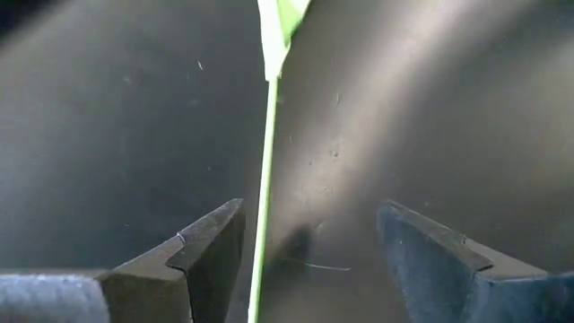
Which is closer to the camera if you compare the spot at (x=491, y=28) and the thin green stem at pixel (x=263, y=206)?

the thin green stem at pixel (x=263, y=206)

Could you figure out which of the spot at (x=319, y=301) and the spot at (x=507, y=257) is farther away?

the spot at (x=319, y=301)

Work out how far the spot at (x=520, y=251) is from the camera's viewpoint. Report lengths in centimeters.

17.2 cm

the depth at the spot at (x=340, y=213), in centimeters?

15.6 cm

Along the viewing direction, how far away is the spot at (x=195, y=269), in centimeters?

6.1 cm

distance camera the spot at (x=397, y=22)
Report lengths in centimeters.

19.0 cm

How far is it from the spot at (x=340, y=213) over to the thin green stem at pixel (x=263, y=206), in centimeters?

4.1 cm

